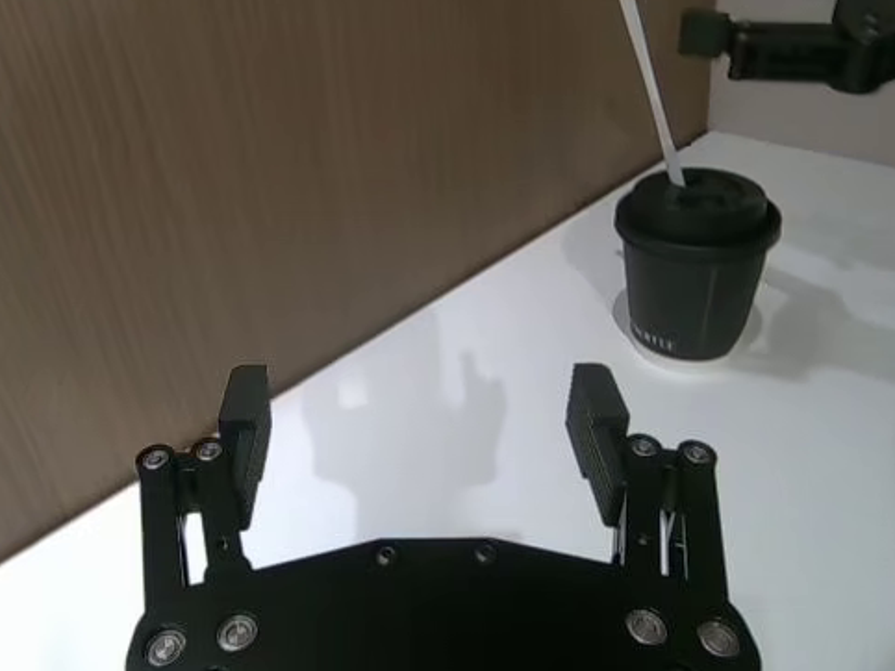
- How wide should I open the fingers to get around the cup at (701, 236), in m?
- 0.071 m.
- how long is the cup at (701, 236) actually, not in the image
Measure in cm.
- 11.1 cm.
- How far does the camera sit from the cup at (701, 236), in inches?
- 15.1 in.
